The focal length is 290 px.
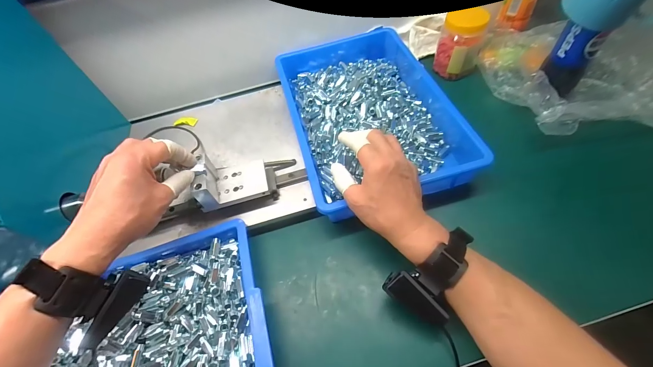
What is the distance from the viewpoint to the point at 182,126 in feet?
1.749

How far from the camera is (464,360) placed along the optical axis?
312mm

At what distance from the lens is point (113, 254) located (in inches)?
10.63

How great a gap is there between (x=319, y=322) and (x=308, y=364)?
0.045 m

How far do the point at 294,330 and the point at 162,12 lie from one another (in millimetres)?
545

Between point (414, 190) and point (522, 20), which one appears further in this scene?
point (522, 20)

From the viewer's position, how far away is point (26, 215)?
38.5 centimetres

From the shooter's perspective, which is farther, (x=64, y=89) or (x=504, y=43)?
(x=504, y=43)

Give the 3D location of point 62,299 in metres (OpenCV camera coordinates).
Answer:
(-0.214, 0.094, 0.236)

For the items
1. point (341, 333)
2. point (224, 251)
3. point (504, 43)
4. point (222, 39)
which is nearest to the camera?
point (341, 333)

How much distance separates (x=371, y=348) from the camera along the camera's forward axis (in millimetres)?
333

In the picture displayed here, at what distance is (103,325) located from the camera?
27.2 centimetres

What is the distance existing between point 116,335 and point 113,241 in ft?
0.509

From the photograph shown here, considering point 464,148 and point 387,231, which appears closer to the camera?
point 387,231

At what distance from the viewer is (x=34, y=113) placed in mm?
367

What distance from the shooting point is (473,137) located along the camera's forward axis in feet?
1.322

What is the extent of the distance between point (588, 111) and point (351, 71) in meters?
0.379

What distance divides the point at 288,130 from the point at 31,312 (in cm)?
37.5

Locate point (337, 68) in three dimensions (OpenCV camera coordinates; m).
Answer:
(0.022, -0.233, 0.585)

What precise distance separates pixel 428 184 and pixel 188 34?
1.643 ft

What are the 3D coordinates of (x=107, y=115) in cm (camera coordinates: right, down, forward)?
(-37.7, -11.7, 50.0)

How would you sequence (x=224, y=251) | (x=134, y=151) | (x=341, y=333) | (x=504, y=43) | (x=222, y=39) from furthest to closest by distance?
(x=222, y=39), (x=504, y=43), (x=224, y=251), (x=341, y=333), (x=134, y=151)

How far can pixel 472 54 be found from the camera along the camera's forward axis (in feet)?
1.774
